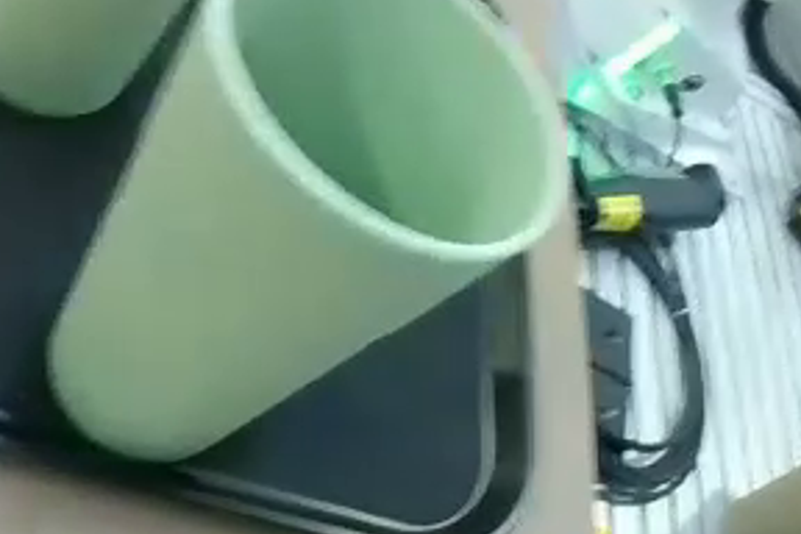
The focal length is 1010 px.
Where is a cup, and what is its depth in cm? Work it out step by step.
Location: (198, 301)
Edge pixels: (182, 47), (366, 345)
Size in the image = √((366 − 182)² + (345 − 47)²) = 350 px
True size ≈ 7.6 cm
Distance = focal length × true size / size in the image = 1010 × 7.6 / 350 = 21.9 cm
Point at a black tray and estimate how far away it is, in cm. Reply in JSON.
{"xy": [396, 454], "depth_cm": 36.3}
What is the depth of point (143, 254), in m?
0.229
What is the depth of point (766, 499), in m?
0.632
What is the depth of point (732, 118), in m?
0.914
